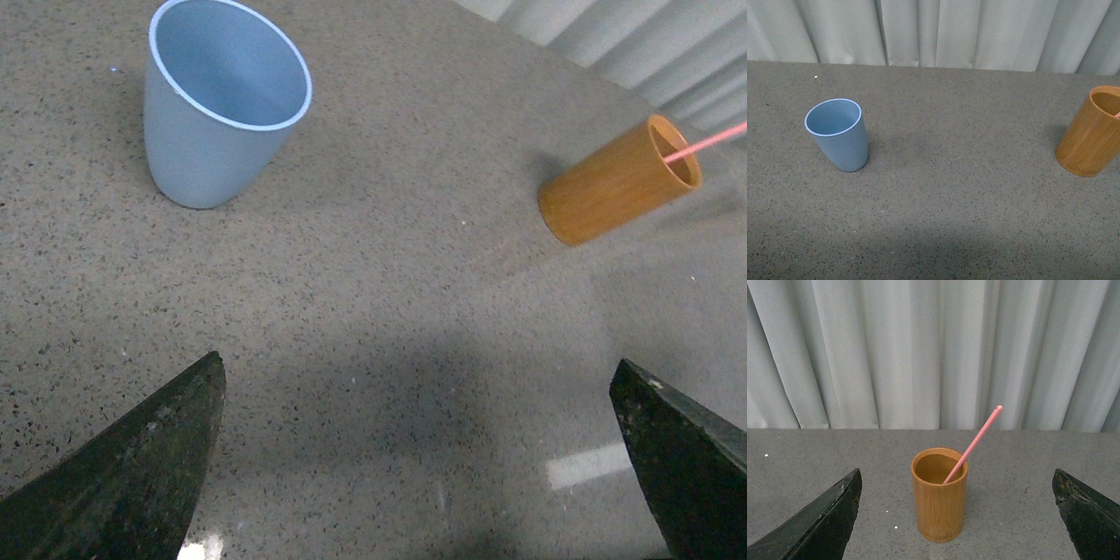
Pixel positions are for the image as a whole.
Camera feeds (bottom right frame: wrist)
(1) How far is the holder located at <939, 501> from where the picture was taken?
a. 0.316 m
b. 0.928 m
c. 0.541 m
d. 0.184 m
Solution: a
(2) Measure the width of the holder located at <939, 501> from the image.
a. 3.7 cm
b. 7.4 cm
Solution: b
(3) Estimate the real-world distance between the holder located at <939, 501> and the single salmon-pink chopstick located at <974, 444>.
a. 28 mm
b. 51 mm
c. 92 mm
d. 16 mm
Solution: c
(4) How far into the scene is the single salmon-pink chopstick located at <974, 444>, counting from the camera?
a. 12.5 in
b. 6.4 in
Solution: a
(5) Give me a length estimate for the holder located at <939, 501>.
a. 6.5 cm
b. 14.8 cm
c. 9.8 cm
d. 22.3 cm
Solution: b
